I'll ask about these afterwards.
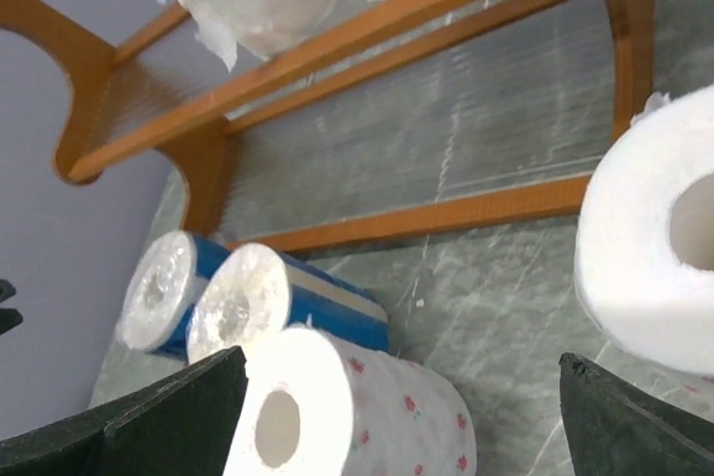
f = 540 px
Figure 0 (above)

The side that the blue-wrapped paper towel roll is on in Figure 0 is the left.
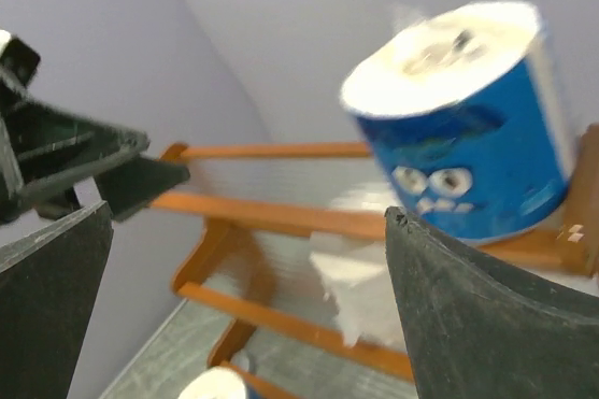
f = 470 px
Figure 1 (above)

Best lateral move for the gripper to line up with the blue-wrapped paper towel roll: right.
